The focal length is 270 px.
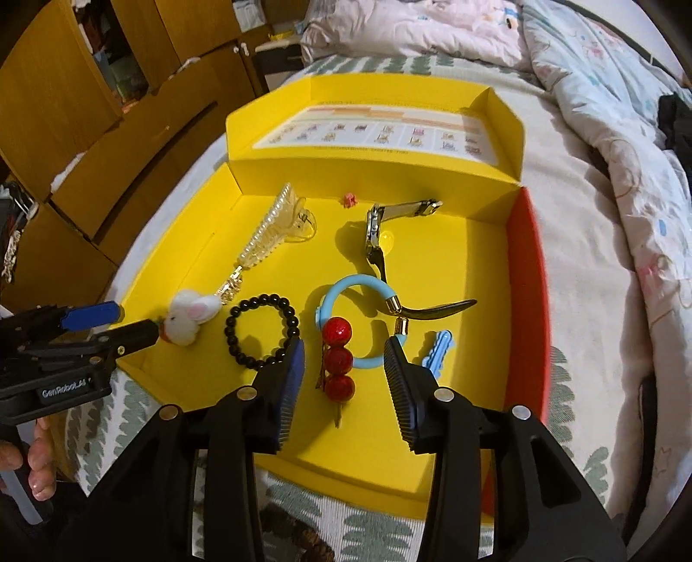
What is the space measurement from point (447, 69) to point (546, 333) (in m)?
0.614

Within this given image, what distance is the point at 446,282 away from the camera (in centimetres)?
21.0

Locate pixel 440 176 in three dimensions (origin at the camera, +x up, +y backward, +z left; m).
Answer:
(0.093, -0.223, -0.091)

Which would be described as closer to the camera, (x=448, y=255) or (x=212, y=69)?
(x=448, y=255)

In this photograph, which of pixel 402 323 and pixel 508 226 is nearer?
pixel 402 323

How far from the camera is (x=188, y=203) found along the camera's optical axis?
0.253 metres

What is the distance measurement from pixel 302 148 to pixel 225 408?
27.3 cm

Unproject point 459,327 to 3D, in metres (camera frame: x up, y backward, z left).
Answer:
(-0.037, -0.186, -0.089)

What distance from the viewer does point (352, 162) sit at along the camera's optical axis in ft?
0.804

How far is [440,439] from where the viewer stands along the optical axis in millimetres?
64

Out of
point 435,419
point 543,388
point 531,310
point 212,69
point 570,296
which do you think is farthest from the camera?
point 212,69

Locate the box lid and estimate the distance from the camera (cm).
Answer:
(506, 126), 22.7 cm

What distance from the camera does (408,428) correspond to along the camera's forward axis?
70mm

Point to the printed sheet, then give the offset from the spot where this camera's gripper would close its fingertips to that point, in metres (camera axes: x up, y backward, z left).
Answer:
[376, 129], offset (0.215, -0.158, -0.041)

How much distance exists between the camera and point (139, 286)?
0.680 ft

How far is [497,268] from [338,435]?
0.189 metres

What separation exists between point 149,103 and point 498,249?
3.551 feet

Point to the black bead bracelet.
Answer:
[259,330]

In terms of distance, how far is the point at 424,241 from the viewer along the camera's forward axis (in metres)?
0.238

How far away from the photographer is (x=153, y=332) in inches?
5.83
